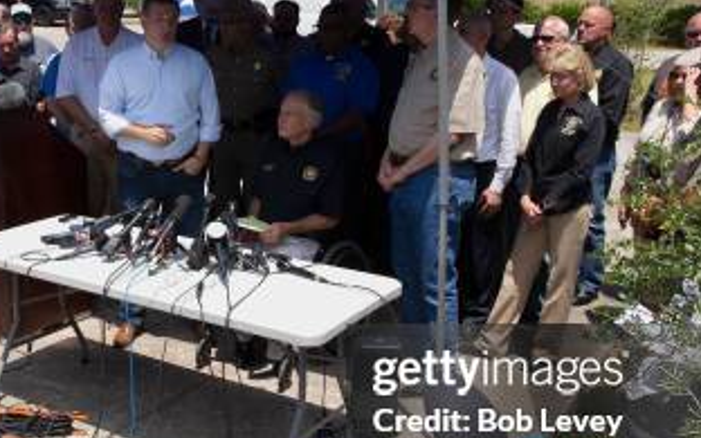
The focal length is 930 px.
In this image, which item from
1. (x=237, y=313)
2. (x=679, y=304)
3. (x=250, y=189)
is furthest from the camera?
(x=250, y=189)

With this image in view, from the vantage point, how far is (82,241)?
4461mm

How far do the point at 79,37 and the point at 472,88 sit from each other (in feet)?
8.70

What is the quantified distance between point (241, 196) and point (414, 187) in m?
1.39

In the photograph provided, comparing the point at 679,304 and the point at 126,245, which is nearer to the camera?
the point at 679,304

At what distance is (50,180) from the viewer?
17.5 ft

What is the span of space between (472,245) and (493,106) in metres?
0.86

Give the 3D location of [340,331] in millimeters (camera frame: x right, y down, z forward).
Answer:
(-42, 434, 3612)

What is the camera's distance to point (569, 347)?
16.6 ft

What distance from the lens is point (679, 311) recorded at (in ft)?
7.03

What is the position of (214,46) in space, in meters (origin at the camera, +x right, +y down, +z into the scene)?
(-0.97, -1.23, 6.57)

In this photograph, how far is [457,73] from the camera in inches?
185

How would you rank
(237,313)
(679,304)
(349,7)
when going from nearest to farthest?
(679,304) → (237,313) → (349,7)

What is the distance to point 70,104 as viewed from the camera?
559 cm

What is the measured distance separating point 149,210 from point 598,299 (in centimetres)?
340

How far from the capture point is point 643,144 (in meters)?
2.89

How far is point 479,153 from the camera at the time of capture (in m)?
5.13

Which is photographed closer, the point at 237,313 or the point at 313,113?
the point at 237,313

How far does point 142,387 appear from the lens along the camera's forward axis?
15.9 ft

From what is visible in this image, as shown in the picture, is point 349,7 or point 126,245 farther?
point 349,7

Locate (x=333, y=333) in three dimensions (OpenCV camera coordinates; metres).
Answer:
(-0.07, 0.43, 3.53)

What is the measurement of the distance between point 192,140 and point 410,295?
56.4 inches

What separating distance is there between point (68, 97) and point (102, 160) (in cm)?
48
